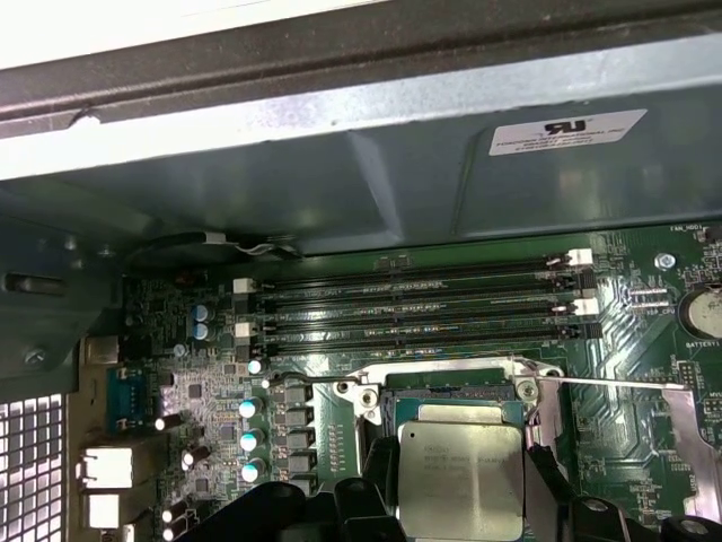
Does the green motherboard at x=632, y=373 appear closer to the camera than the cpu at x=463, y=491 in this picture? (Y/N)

N

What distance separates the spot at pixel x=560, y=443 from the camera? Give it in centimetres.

Depth: 19.2 centimetres.

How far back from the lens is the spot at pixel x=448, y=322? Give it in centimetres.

It's roughly 20.3 centimetres from the lens.

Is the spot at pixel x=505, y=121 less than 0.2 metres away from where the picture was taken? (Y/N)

Y

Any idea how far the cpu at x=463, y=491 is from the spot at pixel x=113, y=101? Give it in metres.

Approximately 0.141 metres.

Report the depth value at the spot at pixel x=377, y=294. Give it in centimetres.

Approximately 21.0 centimetres.

